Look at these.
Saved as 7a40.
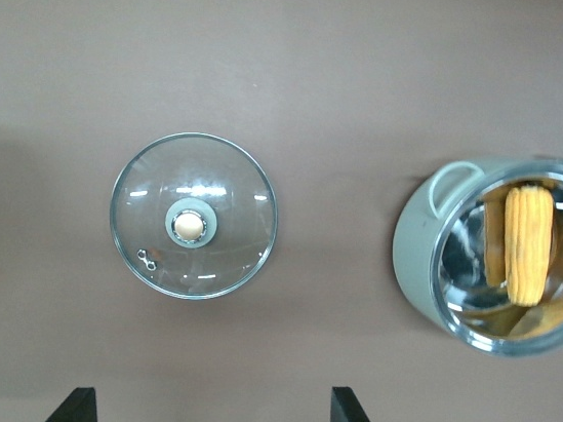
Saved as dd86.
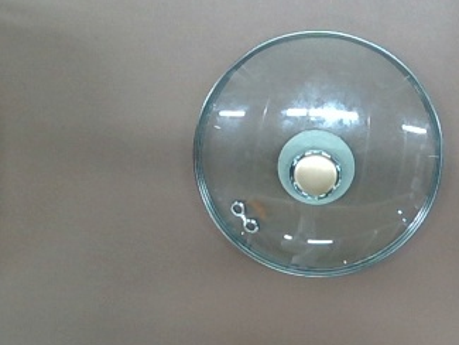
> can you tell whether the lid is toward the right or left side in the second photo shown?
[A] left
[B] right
B
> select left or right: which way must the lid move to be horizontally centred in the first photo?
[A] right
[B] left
A
